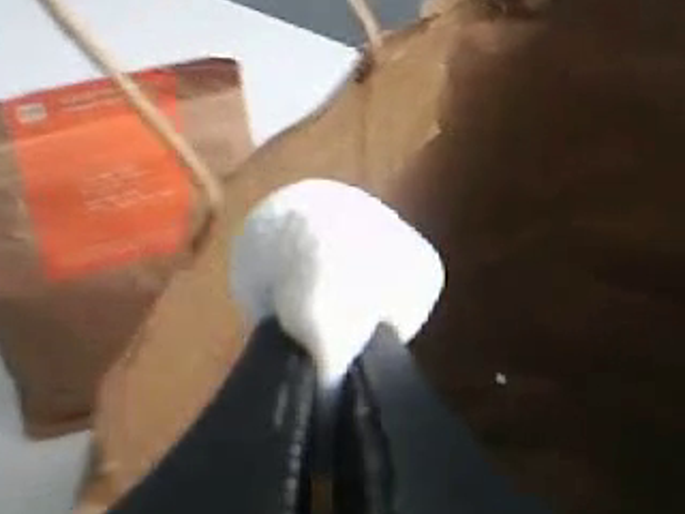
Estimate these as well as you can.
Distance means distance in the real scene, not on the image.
I'm wondering how far point (172, 150) is from point (159, 82).

approx. 2.8 centimeters

Camera-to-point (172, 150) range?

approx. 41.9 centimeters

I need the depth offset of point (662, 420) relative to point (283, 225), please.

approx. 30.3 centimeters

